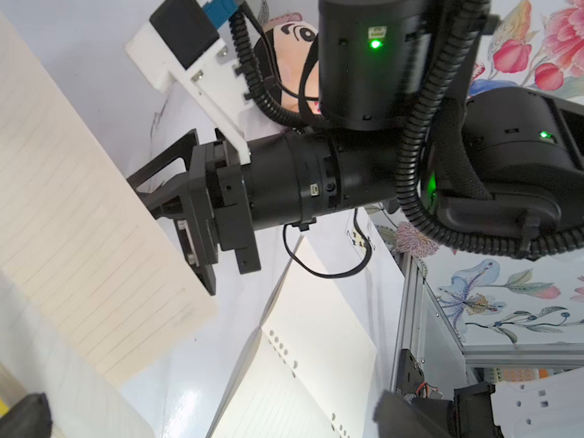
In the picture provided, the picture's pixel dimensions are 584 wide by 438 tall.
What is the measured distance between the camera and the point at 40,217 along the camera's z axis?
0.606ft

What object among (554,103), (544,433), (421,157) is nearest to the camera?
(421,157)

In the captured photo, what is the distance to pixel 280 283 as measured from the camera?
404 millimetres

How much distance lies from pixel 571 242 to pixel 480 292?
657 mm

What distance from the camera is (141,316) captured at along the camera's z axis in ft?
0.589

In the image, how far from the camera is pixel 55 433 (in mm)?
87

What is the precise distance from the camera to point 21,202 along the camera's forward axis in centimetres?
18.4

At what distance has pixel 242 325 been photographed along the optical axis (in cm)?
33.6

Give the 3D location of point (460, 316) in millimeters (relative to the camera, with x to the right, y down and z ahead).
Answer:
(354, 202, 849)

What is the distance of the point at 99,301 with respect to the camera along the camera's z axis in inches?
7.07

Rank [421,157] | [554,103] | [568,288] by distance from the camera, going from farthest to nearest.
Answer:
[568,288]
[554,103]
[421,157]

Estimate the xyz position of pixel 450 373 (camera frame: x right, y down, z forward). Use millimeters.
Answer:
(310, 297, 780)

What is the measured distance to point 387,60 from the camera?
16.9 centimetres

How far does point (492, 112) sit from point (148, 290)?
8.40 inches

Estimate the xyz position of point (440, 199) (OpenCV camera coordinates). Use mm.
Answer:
(73, -9, 198)

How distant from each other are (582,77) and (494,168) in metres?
0.458

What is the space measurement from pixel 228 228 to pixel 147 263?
5.0 centimetres

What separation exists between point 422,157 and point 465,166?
19mm

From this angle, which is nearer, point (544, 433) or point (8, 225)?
point (8, 225)

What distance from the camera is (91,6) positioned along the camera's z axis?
0.280 meters

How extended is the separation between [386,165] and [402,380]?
474 millimetres

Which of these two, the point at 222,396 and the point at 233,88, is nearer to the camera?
the point at 233,88

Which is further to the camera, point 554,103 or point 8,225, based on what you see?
point 554,103
